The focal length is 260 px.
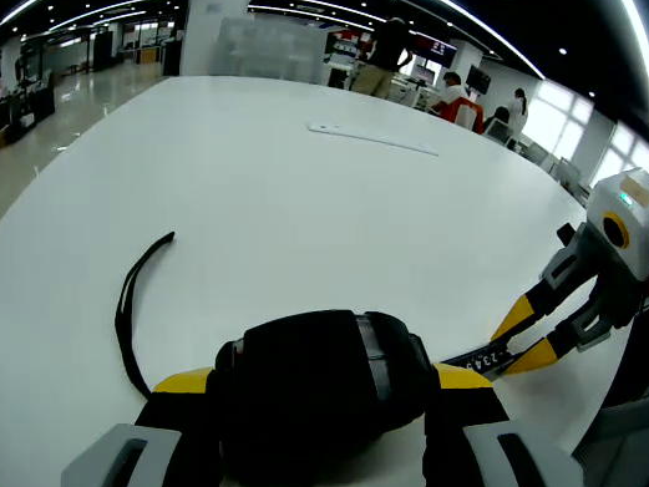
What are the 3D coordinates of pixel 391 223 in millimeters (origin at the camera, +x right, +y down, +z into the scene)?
(70, -21, 271)

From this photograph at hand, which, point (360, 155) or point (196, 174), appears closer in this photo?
point (196, 174)

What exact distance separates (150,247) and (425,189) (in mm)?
341

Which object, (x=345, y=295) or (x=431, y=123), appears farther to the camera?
(x=431, y=123)

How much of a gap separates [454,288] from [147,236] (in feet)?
0.902

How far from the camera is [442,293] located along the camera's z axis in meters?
0.212

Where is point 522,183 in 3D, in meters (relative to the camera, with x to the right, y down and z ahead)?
(0.550, -0.167, 0.571)

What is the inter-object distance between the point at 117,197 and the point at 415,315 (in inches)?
12.11

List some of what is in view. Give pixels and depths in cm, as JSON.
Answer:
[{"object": "tape measure", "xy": [322, 401], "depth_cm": 6.4}]

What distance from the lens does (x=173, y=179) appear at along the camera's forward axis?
0.251 m

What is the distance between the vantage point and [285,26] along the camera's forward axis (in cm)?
87.3

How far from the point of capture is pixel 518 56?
3.549 metres

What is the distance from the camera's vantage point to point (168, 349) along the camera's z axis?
132 millimetres

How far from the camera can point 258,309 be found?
168mm

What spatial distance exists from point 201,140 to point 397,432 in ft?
1.314

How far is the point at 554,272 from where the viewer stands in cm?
15.9

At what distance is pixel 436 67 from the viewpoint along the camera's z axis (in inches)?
192.33

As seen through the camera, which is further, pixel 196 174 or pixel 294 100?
pixel 294 100
